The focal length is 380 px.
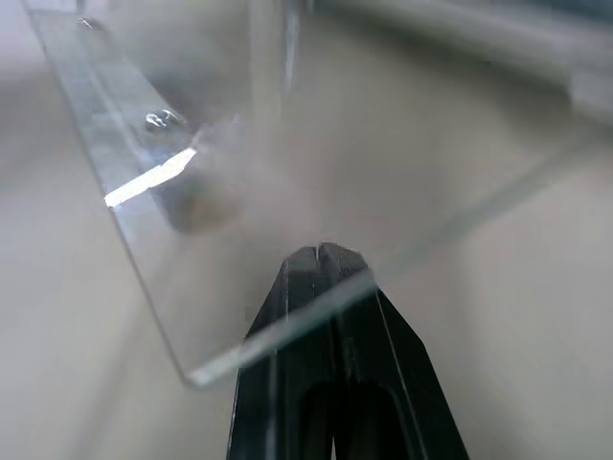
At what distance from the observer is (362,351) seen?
6.3 centimetres

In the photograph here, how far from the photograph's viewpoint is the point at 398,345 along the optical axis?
65 mm

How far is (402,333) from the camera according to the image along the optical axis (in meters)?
0.067

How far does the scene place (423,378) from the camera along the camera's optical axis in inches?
2.39

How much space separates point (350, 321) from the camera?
0.068 m

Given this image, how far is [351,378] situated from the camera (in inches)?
2.40

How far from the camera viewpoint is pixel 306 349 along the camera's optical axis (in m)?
0.062

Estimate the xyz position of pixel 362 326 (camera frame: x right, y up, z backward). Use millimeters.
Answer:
(11, -17, -67)

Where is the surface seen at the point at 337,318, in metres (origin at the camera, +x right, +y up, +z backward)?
(0.006, -0.016, -0.068)

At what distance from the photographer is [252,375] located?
60 mm

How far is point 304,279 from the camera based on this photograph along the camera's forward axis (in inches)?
2.92

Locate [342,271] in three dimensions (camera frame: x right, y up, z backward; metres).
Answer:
(0.008, -0.009, -0.078)
